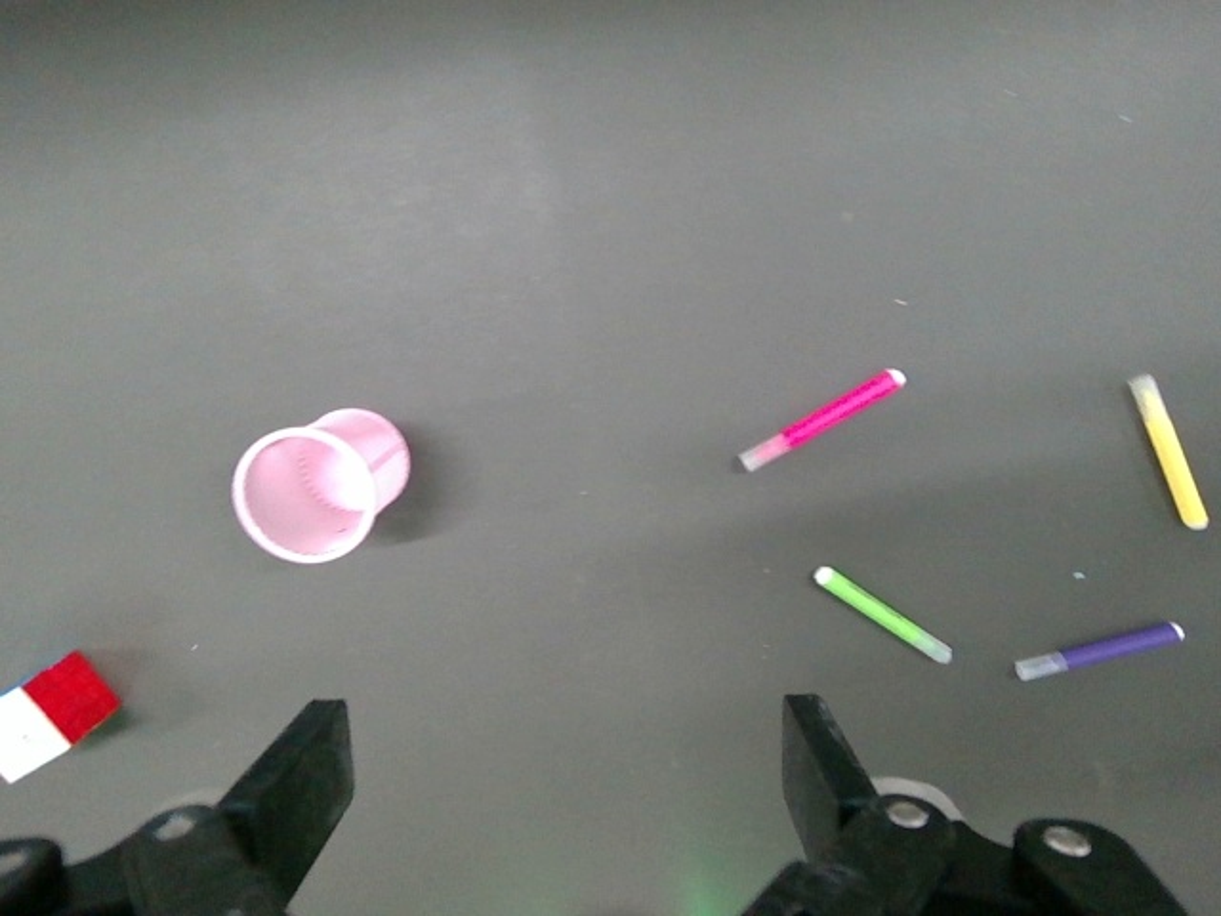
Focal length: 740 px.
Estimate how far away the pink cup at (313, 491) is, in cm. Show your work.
Real size ≈ 12.6 cm
Edges: (239, 518), (409, 458)
Size in the image = sqrt((409 - 239)^2 + (518 - 458)^2) = 180 px
Distance = focal length * real size / size in the image = 740 * 12.6 / 180 = 51.8 cm
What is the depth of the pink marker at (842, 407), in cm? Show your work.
Real size ≈ 13.4 cm
Edges: (744, 464), (901, 374)
Size in the image = sqrt((901 - 744)^2 + (464 - 374)^2) = 181 px
Distance = focal length * real size / size in the image = 740 * 13.4 / 181 = 54.8 cm
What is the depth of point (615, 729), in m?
0.62
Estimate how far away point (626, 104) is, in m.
0.51
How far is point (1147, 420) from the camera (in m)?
0.56
